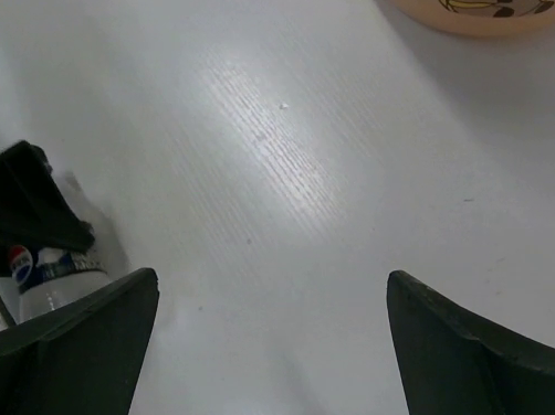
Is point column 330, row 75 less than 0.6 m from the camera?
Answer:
Yes
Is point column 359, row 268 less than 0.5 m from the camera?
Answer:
Yes
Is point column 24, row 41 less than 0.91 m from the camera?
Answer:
Yes
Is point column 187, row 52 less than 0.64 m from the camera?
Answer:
Yes
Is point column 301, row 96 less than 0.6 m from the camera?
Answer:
Yes
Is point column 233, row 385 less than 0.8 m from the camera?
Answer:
Yes
